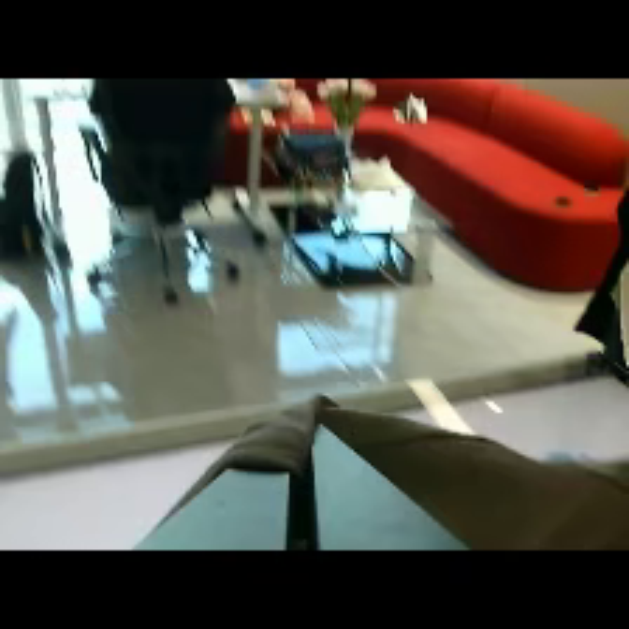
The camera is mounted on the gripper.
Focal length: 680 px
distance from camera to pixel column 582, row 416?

3.9 feet

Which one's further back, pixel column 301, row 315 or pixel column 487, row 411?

pixel column 301, row 315

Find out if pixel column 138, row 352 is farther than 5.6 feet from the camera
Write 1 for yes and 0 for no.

0

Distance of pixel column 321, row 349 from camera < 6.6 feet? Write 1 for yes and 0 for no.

1

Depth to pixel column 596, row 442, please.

3.6 feet

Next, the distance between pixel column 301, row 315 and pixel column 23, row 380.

1.9 feet

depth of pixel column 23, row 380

4.2 feet

